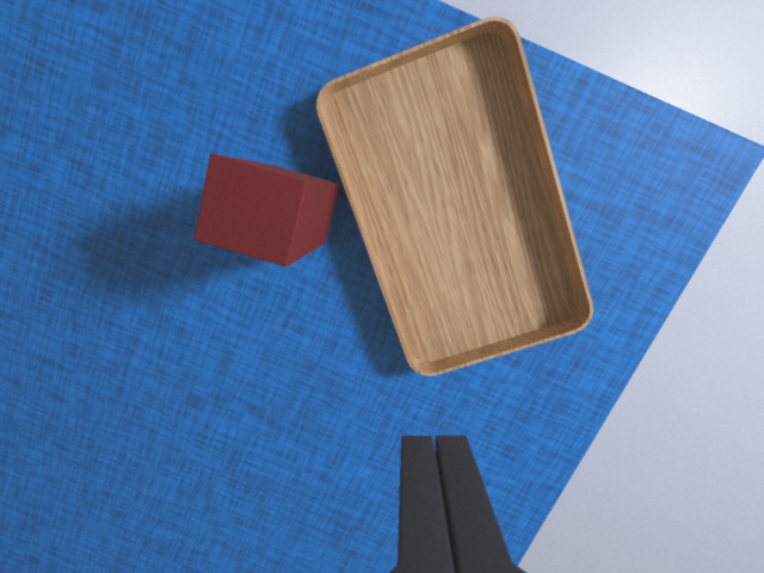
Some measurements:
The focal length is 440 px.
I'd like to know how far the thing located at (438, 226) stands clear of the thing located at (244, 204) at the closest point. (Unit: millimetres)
6
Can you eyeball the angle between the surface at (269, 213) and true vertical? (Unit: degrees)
90
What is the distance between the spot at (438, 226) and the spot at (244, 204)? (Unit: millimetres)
174
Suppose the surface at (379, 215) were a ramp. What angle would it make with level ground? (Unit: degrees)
0
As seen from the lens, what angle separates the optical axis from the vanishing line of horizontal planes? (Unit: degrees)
77
